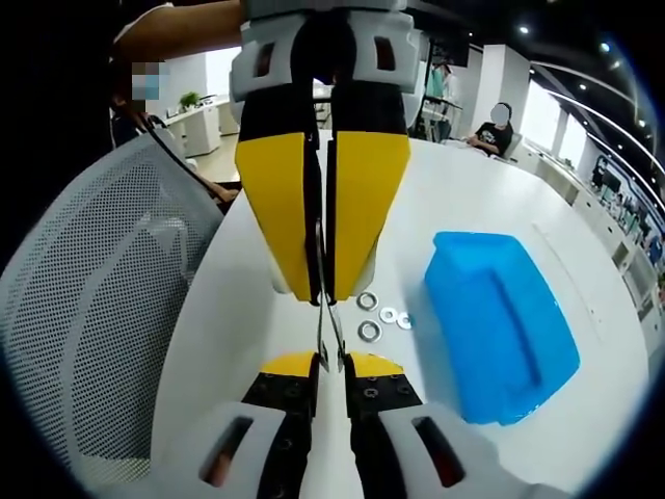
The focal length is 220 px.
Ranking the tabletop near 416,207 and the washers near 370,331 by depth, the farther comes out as the tabletop.
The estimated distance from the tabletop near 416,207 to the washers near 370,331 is 0.212 meters.
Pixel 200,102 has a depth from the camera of 2.574 meters.
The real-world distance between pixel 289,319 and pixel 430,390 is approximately 0.126 meters.
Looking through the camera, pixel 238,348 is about 0.148 meters away.
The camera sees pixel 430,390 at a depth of 0.131 meters.
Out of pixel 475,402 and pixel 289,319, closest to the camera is pixel 475,402.
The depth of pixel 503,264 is 0.199 meters.
